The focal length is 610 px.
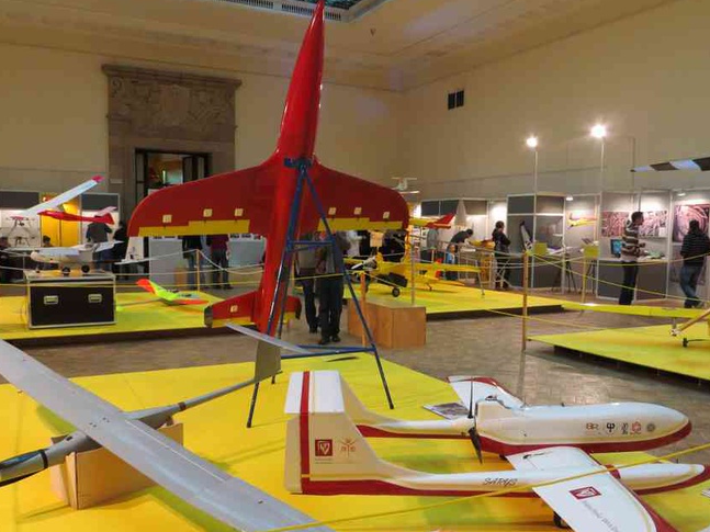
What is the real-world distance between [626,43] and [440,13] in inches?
187

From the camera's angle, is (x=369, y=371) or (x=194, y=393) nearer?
(x=194, y=393)

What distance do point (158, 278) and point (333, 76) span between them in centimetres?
972

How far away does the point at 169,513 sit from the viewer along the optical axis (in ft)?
10.1

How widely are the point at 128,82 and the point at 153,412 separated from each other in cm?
1676

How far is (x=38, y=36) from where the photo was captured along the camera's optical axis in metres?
16.9

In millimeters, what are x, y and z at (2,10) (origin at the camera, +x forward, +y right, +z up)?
(15888, -9119, 6608)

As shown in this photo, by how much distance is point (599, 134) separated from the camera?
14601 millimetres

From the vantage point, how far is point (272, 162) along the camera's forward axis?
15.8 ft

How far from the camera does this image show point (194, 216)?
188 inches

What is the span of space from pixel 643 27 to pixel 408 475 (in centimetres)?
1449

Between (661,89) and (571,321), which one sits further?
(661,89)

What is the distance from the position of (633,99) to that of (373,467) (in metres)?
14.0

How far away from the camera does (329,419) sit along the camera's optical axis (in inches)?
109

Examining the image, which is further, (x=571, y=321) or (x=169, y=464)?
(x=571, y=321)

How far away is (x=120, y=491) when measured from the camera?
10.6 feet

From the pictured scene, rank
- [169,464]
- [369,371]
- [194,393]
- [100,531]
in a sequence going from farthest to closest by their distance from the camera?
1. [369,371]
2. [194,393]
3. [100,531]
4. [169,464]

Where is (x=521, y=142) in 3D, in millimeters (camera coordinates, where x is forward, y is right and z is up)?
(17434, 4728, 3508)

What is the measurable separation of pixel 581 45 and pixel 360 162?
27.5ft

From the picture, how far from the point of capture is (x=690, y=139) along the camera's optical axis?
13201 millimetres

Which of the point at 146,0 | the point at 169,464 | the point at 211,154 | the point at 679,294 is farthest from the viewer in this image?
the point at 211,154

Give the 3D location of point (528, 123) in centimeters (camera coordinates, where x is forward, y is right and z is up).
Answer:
(1723, 485, 399)

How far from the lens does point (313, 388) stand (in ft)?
10.1
